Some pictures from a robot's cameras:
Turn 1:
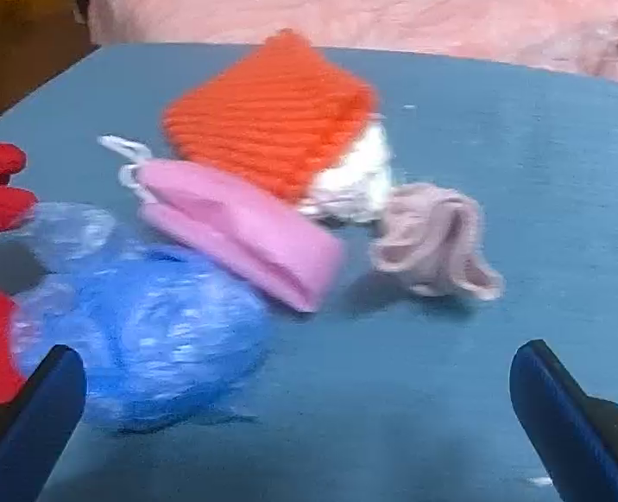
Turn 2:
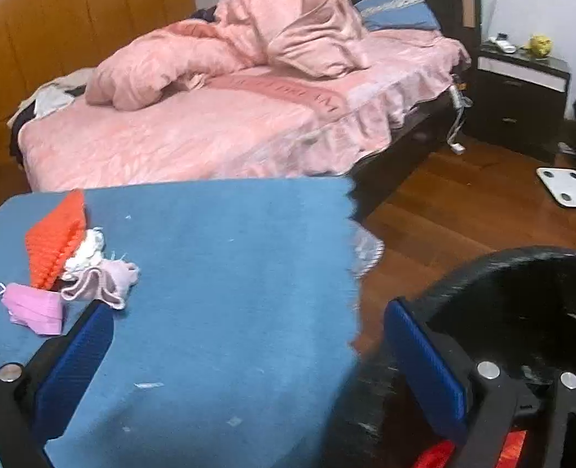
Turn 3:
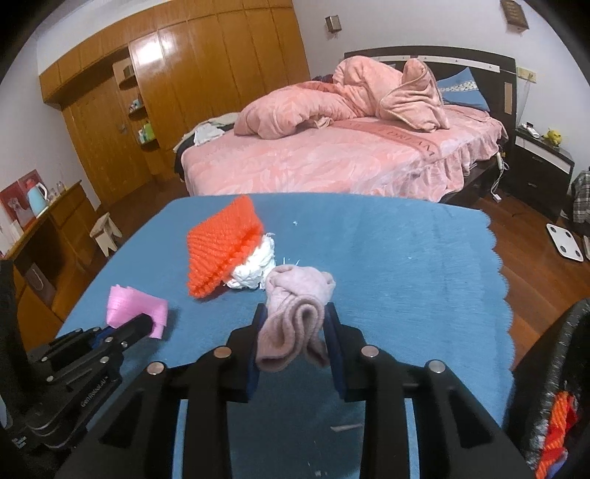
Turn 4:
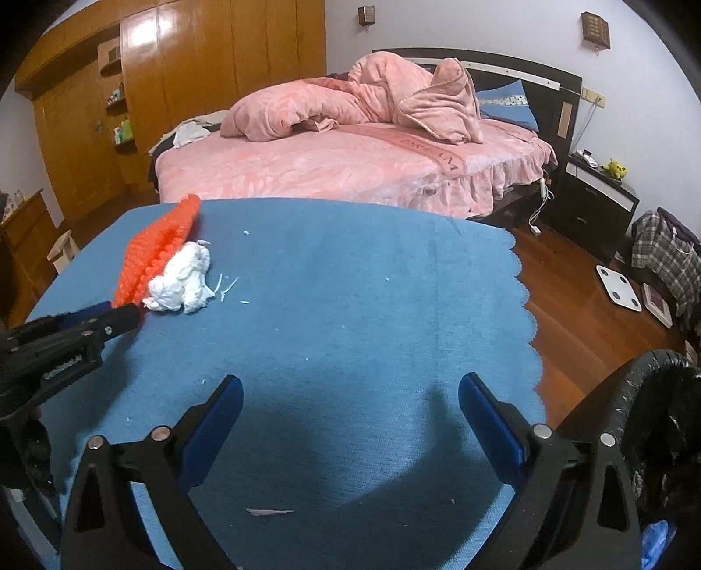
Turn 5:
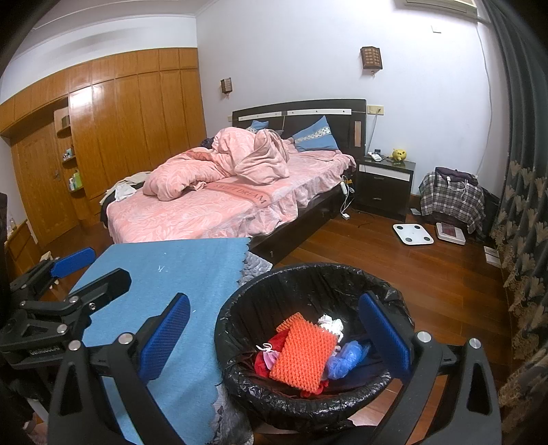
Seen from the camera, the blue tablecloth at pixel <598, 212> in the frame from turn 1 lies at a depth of 9.0 inches.
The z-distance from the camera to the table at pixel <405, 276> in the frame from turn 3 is 7.4 inches.
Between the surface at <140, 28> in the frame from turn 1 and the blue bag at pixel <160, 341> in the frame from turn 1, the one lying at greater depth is the surface at <140, 28> in the frame from turn 1.
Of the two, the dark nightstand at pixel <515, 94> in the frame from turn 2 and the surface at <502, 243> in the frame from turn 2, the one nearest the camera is the surface at <502, 243> in the frame from turn 2.
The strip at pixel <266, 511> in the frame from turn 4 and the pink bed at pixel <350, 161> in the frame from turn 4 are 23.8 inches apart.
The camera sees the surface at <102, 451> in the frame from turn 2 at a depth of 6.5 inches.
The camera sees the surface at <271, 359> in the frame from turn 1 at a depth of 8.0 inches.
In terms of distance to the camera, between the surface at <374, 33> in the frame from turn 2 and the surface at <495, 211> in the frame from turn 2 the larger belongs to the surface at <374, 33> in the frame from turn 2.
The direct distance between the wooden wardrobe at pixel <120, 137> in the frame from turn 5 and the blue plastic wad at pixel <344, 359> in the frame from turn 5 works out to 136.4 inches.
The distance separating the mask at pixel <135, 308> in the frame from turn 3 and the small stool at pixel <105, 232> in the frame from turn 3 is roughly 73.4 inches.
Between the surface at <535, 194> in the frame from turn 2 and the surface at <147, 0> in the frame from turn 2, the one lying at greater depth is the surface at <147, 0> in the frame from turn 2.
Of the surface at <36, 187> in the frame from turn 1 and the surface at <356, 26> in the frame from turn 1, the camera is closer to the surface at <36, 187> in the frame from turn 1.
